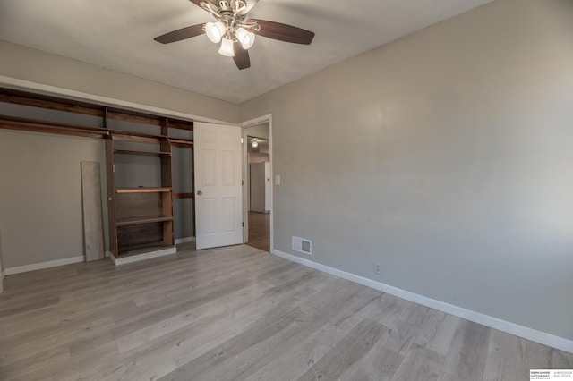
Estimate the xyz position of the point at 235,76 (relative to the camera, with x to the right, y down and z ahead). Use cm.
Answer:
(-70, -159, 312)

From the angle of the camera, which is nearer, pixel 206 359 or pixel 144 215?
pixel 206 359

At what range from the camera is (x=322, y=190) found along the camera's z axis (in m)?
2.99

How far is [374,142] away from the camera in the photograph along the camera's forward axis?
2.48 m

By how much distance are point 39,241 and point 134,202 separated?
117cm

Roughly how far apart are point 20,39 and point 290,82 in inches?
118

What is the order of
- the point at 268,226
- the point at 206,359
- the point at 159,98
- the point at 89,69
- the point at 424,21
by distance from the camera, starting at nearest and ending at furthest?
the point at 206,359, the point at 424,21, the point at 89,69, the point at 159,98, the point at 268,226

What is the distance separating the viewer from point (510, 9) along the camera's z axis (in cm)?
171

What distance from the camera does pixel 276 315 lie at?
6.63 feet

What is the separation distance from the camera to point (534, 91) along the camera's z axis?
1.66 m

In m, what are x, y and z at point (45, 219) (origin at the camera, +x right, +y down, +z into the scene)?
(-3.22, 0.39, 3.00)

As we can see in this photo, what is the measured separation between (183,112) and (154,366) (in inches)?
132

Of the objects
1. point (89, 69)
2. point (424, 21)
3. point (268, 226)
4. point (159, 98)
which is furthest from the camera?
point (268, 226)

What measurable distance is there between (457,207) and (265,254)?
8.76 feet

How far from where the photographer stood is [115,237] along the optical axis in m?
3.13

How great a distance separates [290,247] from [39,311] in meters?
2.70

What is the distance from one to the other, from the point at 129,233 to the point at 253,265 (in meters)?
2.23

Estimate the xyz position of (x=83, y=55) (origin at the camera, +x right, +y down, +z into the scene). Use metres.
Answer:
(-2.39, -1.59, 2.65)

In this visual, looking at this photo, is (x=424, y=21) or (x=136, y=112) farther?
(x=136, y=112)

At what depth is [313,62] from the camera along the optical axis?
2.75 m

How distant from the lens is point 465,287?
1970mm

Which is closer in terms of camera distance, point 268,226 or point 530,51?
point 530,51

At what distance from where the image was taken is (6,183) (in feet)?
9.02
